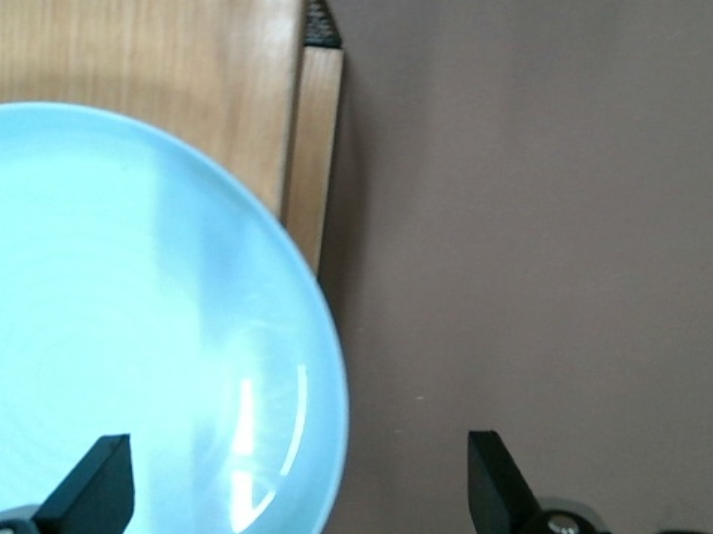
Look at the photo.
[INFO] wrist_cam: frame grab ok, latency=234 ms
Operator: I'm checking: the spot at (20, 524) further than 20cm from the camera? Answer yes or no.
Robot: no
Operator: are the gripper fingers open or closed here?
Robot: open, spread apart
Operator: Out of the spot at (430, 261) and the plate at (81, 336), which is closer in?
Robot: The plate at (81, 336) is the nearer one.
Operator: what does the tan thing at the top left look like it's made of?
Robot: wood, or wood-look laminate
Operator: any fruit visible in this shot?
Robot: no, none visible
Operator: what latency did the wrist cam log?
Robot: The wrist cam logged a latency of 234 ms.
